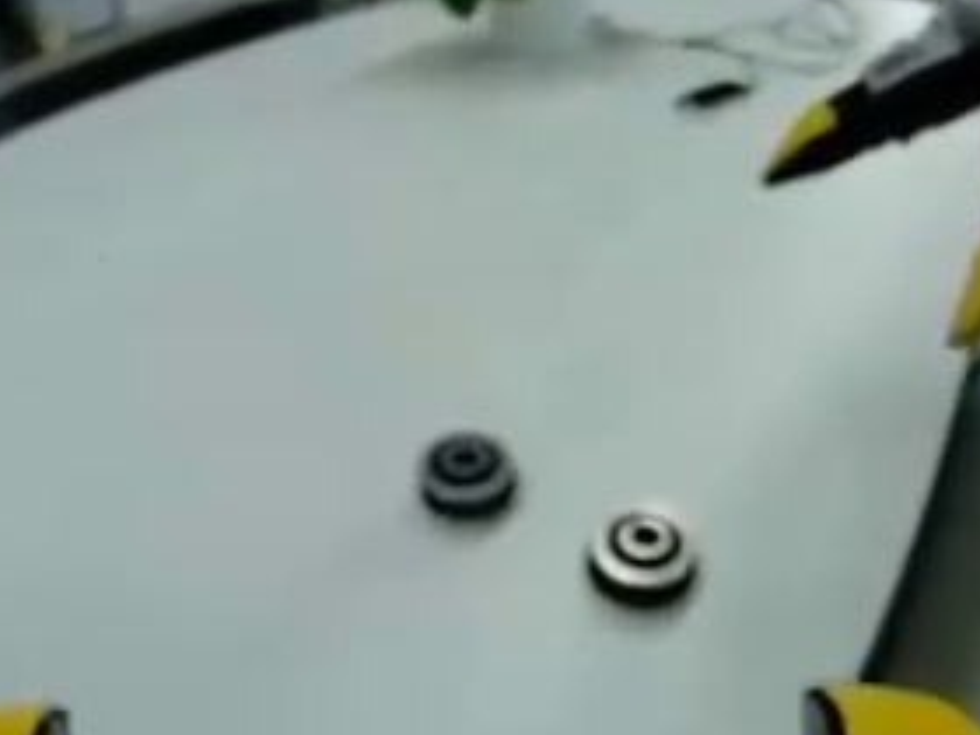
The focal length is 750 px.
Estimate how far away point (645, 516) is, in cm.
28.2
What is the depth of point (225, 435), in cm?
37.7
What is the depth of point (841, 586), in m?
0.260
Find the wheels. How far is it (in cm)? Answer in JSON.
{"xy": [474, 477], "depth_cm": 31.1}
